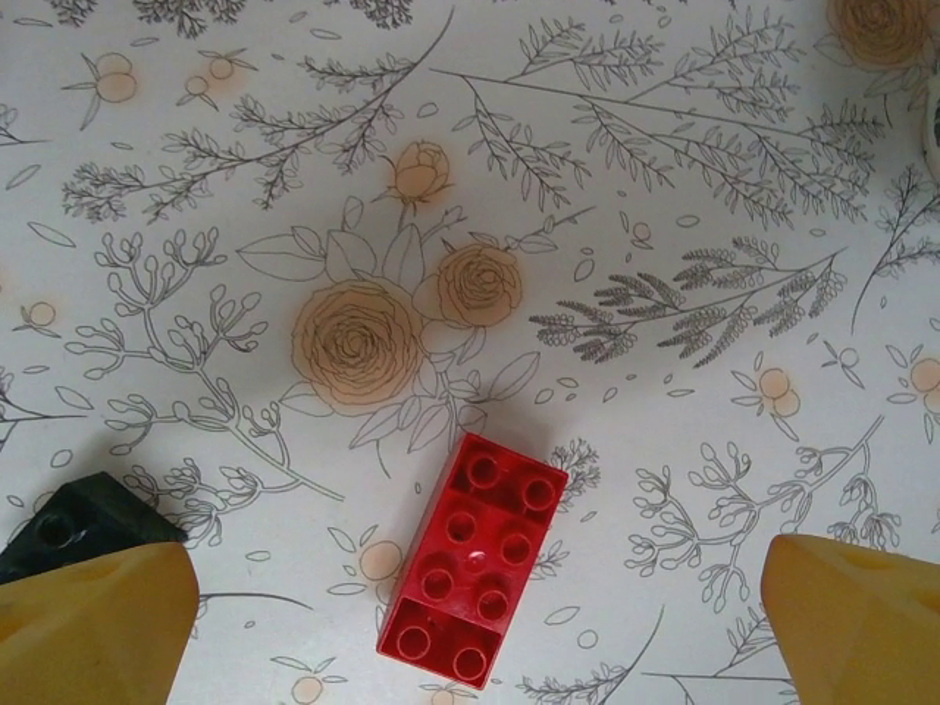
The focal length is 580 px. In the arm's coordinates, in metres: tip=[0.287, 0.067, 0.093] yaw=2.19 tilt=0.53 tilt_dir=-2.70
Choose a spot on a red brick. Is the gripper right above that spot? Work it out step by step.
Red brick: pixel (473, 560)
Spot straight below the gripper: (455, 503)
Error right in the image ~ 0.005 m
Error up in the image ~ -0.015 m
Image right, in the arm's axes = (cos(yaw), sin(yaw)) = (cos(2.19), sin(2.19)) = (-0.580, 0.814)
Image up, in the arm's axes = (-sin(yaw), cos(yaw)) = (-0.814, -0.580)
Move = error right * image right + error up * image up = 0.005 * (-0.580, 0.814) + (-0.015) * (-0.814, -0.580) = (0.009, 0.013) m
Target = tip + move = (0.287, 0.067) + (0.009, 0.013) = (0.296, 0.080) m
Distance to move = sqrt(0.009**2 + 0.013**2) = 0.016 m
Lined up (within 0.02 m)? 0.016 < 0.02, so yes
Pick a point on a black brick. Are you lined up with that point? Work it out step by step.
Black brick: pixel (74, 522)
Spot straight below the gripper: (455, 503)
Error right in the image ~ -0.095 m
Error up in the image ~ 0.000 m
Image right, in the arm's axes = (cos(yaw), sin(yaw)) = (cos(2.19), sin(2.19)) = (-0.580, 0.814)
Image up, in the arm's axes = (-sin(yaw), cos(yaw)) = (-0.814, -0.580)
Move = error right * image right + error up * image up = -0.095 * (-0.580, 0.814) + 0.000 * (-0.814, -0.580) = (0.055, -0.077) m
Target = tip + move = (0.287, 0.067) + (0.055, -0.077) = (0.342, -0.010) m
Distance to move = sqrt(0.055**2 + (-0.077)**2) = 0.095 m
Lined up (within 0.02 m)? 0.095 >= 0.02, so no
